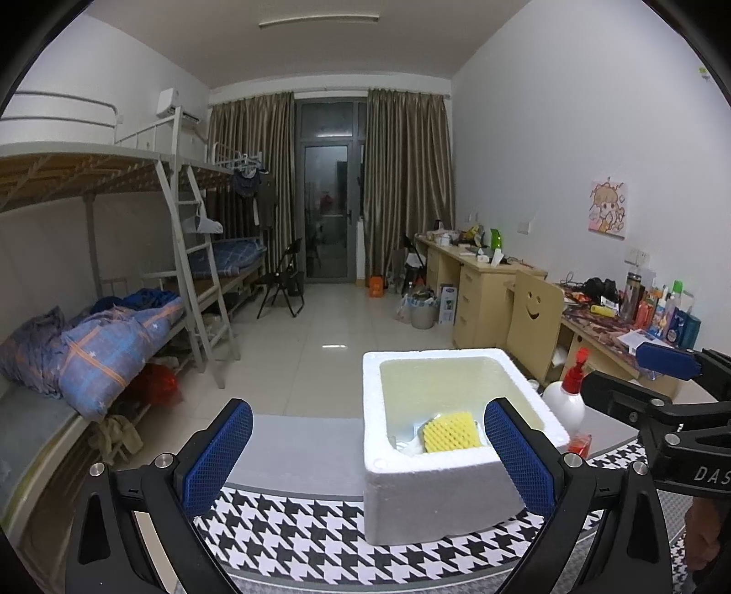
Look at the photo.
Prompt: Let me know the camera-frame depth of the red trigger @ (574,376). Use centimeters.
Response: 25.5 centimeters

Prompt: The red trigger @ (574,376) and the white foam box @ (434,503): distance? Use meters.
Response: 0.211 meters

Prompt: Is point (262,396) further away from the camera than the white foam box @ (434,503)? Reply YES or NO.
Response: YES

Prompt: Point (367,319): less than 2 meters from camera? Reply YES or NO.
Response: NO

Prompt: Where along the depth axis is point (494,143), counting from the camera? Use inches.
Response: 85.0 inches

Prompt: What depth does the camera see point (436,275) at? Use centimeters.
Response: 264.6 centimeters

